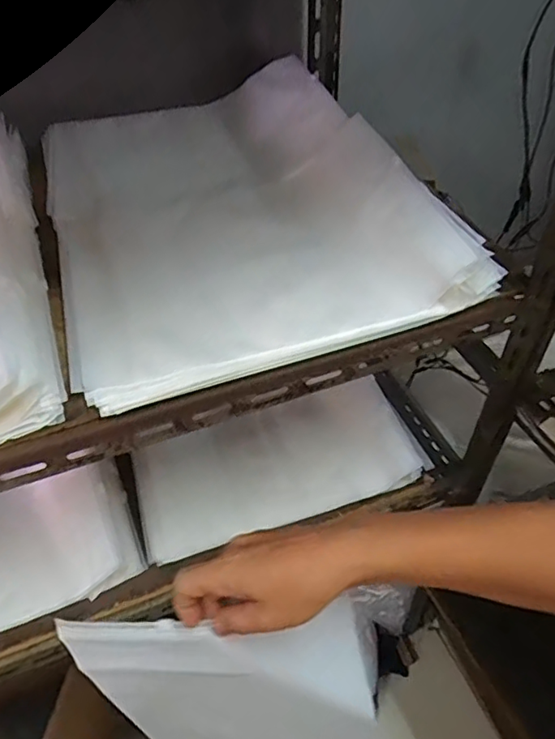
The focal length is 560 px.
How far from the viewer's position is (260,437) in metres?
0.781

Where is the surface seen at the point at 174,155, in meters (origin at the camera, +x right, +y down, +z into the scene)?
(-0.132, -0.274, 0.708)

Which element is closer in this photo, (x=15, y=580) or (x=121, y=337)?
(x=121, y=337)

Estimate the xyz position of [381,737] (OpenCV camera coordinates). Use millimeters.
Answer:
(204, 722, 1087)

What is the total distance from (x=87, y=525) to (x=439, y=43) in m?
1.020

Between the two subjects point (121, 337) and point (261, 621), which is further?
point (121, 337)

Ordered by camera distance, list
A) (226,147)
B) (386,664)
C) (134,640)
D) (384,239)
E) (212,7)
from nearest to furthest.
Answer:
1. (134,640)
2. (384,239)
3. (226,147)
4. (212,7)
5. (386,664)

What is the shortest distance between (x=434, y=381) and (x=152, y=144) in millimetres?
735

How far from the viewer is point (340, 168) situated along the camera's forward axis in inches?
22.72

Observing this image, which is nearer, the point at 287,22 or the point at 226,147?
the point at 226,147

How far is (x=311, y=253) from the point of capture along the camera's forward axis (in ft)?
1.694

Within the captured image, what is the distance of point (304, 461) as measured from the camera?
2.467 ft

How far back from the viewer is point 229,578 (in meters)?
0.392

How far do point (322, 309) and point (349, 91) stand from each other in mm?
509

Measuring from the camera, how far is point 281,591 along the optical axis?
383 mm

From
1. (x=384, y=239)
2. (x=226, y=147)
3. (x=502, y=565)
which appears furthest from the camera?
(x=226, y=147)

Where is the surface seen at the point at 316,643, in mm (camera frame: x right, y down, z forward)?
(31, 221, 448)

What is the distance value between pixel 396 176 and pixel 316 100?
225 millimetres

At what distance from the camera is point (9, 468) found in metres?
0.418

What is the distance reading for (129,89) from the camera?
98.5cm

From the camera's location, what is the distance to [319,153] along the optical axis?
619 mm

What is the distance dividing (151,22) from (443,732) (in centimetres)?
145.7

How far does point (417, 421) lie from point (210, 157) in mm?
481
